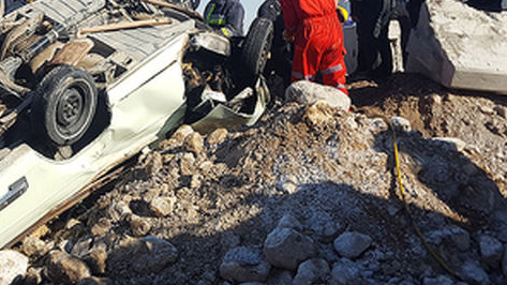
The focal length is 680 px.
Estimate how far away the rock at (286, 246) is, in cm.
412.9
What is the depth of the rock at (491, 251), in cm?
416.8
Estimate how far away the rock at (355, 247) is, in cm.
421.5
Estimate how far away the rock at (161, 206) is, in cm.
498.8
